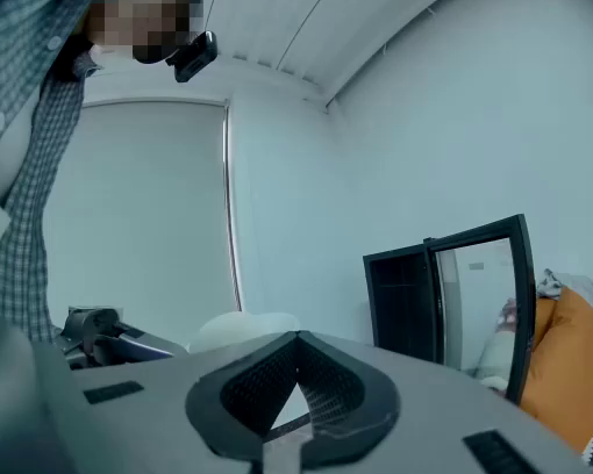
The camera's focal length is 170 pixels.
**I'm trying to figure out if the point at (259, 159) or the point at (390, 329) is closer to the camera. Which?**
the point at (390, 329)

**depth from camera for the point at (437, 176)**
0.880 m

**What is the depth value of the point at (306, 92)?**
1.485 m

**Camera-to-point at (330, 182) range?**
1.343 m

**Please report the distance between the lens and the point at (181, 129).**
1.051 m

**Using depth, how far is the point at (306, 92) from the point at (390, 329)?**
2.089 m

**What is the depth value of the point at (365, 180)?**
1.339 m

